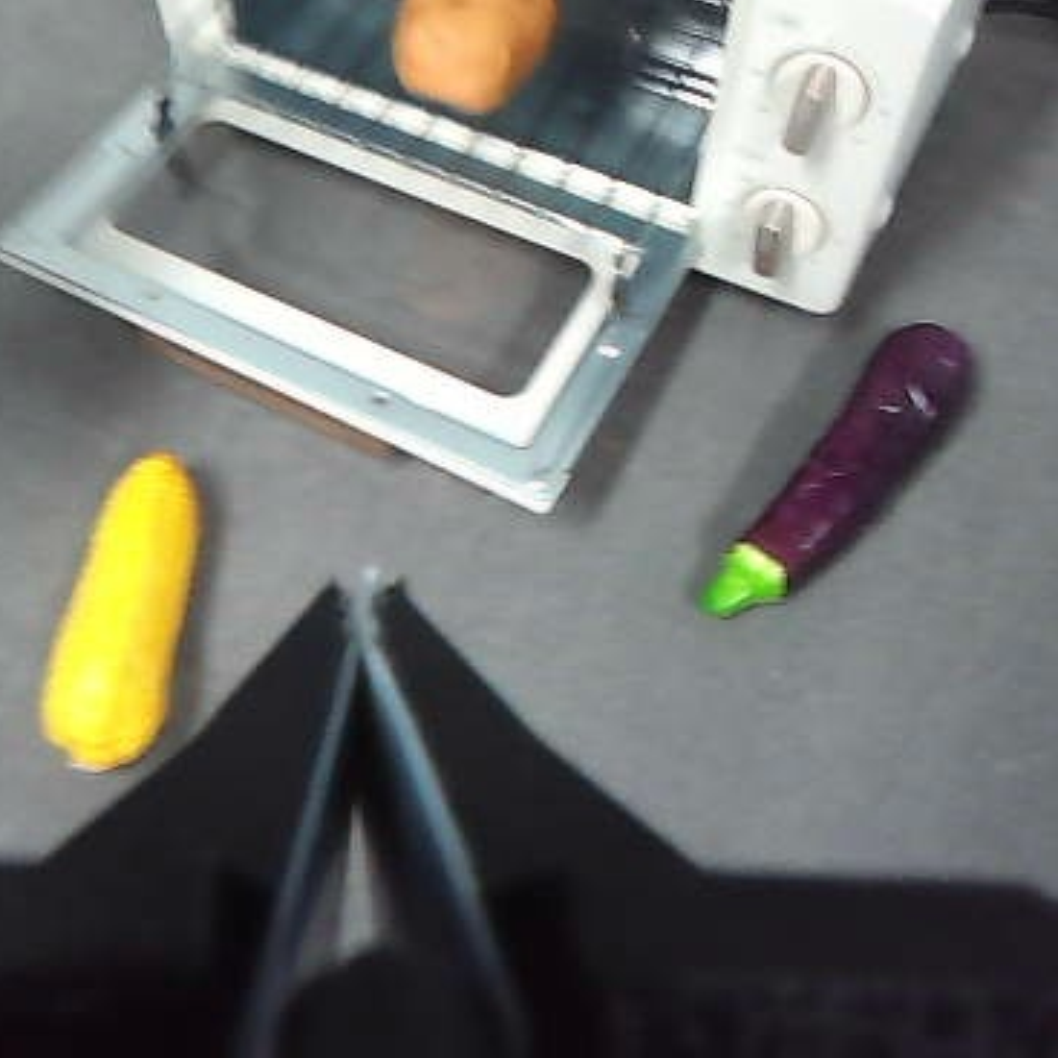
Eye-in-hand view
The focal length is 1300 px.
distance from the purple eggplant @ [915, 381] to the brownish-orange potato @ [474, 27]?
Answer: 9.4 in
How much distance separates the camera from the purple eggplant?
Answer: 21.4 in
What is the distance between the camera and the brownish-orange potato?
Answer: 21.8 in
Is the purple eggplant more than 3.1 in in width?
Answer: No
